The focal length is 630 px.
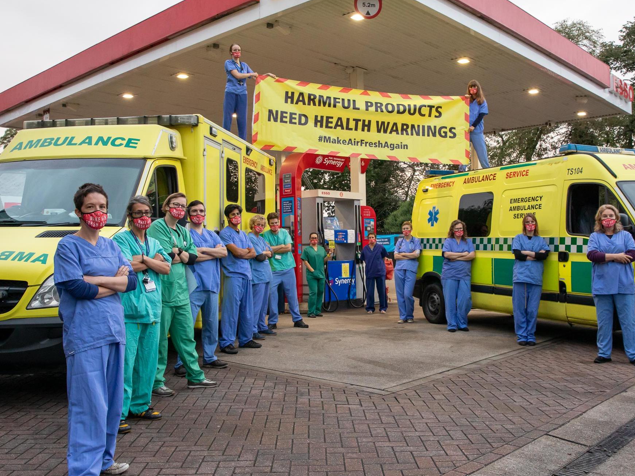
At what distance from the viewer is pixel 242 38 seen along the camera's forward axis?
513 inches

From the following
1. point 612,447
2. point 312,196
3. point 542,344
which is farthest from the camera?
point 312,196

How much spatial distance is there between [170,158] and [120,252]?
339 centimetres

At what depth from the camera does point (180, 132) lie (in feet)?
25.0

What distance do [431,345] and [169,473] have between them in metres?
5.23

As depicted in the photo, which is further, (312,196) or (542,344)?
(312,196)

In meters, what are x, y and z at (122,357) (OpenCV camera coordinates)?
(-1.19, 0.73, 3.91)

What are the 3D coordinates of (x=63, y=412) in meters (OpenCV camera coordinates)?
(-2.17, 1.50, 5.49)

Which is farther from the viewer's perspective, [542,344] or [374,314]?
[374,314]

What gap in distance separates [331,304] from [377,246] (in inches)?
62.5

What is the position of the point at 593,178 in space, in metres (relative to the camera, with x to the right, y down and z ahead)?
(3.57, -0.77, 8.00)

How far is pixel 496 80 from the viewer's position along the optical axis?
622 inches

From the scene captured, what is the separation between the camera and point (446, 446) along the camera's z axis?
4.46 meters

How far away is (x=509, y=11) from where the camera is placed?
12840 millimetres

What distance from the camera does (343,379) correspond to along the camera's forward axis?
652cm

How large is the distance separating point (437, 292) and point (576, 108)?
35.8 feet

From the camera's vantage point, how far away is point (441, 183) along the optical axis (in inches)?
434

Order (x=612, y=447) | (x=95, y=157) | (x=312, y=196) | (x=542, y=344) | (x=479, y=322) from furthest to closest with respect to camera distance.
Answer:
1. (x=312, y=196)
2. (x=479, y=322)
3. (x=542, y=344)
4. (x=95, y=157)
5. (x=612, y=447)

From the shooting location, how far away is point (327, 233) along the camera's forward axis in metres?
13.4

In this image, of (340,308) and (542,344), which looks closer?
(542,344)

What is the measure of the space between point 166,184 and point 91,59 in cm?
971

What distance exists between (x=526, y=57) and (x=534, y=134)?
1980 cm

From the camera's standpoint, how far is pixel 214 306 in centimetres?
693
